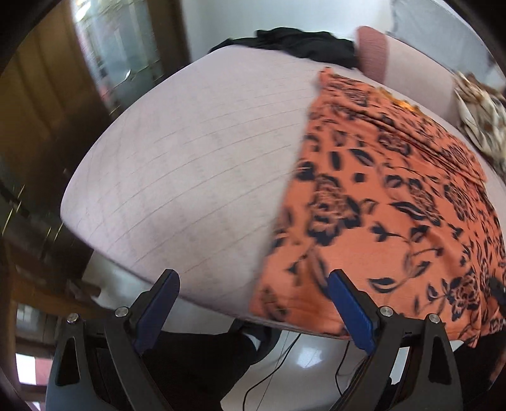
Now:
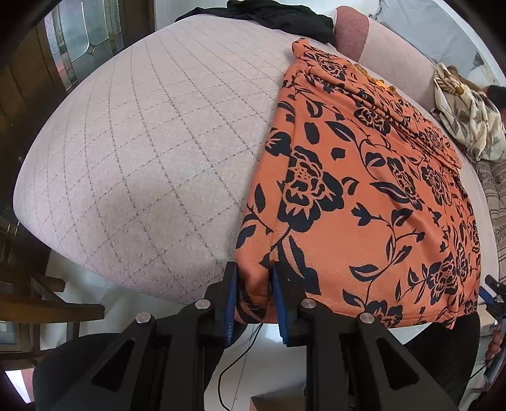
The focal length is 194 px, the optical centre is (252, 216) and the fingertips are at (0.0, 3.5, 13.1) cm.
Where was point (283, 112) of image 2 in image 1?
[310, 143]
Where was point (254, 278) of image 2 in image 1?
[282, 283]
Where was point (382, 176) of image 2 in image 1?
[400, 196]
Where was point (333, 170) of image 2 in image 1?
[353, 193]
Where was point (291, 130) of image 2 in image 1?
[316, 159]
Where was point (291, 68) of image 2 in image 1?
[317, 99]
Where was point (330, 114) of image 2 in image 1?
[352, 142]
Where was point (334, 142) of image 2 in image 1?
[355, 167]
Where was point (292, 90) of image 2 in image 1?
[317, 122]
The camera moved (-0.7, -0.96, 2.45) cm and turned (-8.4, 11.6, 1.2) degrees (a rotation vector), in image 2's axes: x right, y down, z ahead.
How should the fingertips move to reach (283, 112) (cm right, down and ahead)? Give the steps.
Match in image 1: (310, 143)
Lens distortion: too large to triangulate
Depth by eye ~ 16.2 cm
Right of the camera ~ 2.9 cm
Down from the camera ~ -9.8 cm
From the fingertips = (right, down, depth) - fingertips = (2.9, -9.8, 16.2) - (0.0, 3.5, 13.1) = (2.9, -13.3, 3.1) cm
Between the fingers? no
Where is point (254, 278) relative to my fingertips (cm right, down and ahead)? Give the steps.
Match in image 1: (282, 283)
Lens distortion: small
Corrected for the turn = (282, 283) rotated by (8.4, -11.6, -1.2) degrees = (243, 252)
Disparity in y = 252 - 278 = -26 px
Pixels from centre = 252 - 216 = 36 px
Depth = (focal length * move down - pixels from centre * move ahead) / disparity = (194 * (-0.96) - 36 * 2.45) / (-26) = (-186.24 - 88.2) / (-26) = -274.44 / (-26) = 10.6 cm
Right of the camera = (x - centre x) * depth / focal length = (254 - 252) * 10.6 / 194 = 0.1 cm
Down from the camera = (y - centre y) * depth / focal length = (278 - 216) * 10.6 / 194 = 3.4 cm
From the fingertips = (right, down, depth) - fingertips = (0.1, 3.4, 10.6) - (0.0, 3.5, 13.1) = (0.1, -0.1, -2.5) cm
Between the fingers? yes
